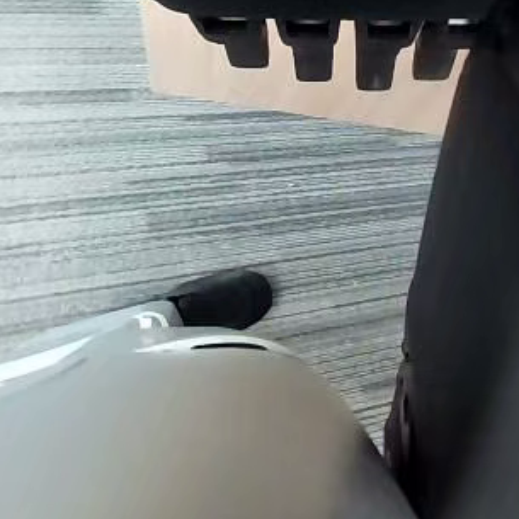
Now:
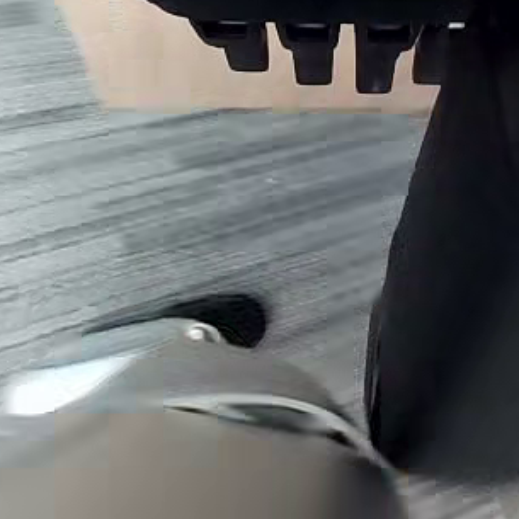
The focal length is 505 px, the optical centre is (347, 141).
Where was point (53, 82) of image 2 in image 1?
[108, 66]
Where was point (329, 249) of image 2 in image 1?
[335, 255]
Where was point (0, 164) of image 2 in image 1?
[49, 130]
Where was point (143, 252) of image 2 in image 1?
[164, 231]
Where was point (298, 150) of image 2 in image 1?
[318, 159]
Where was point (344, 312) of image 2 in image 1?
[341, 318]
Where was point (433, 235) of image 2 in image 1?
on the gripper
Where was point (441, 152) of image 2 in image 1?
on the gripper
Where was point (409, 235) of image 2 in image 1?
on the gripper
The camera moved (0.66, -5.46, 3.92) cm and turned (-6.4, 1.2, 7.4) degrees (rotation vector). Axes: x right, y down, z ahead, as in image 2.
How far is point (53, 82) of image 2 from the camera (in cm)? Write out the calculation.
In image 1: (108, 66)
Lens distortion: small
With the camera's turn undone = (108, 66) rotated by (6.4, -1.2, -7.4) degrees = (78, 40)
Parallax in y = 40 - 82 = -42 px
Pixels from centre = 40 - 141 = -101 px
Depth = (focal length * move down - pixels from centre * move ahead) / parallax = (505 * (-5.46) - (-101) * 3.92) / (-42) = (-2757.3 - (-395.92)) / (-42) = -2361.38 / (-42) = 56.2 cm
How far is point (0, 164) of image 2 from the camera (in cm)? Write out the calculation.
In image 1: (49, 130)
Lens distortion: small
With the camera's turn undone = (49, 130) rotated by (6.4, -1.2, -7.4) degrees = (31, 113)
Parallax in y = 113 - 164 = -51 px
Pixels from centre = 113 - 141 = -28 px
Depth = (focal length * move down - pixels from centre * move ahead) / parallax = (505 * (-5.46) - (-28) * 3.92) / (-51) = (-2757.3 - (-109.76)) / (-51) = -2647.54 / (-51) = 51.9 cm
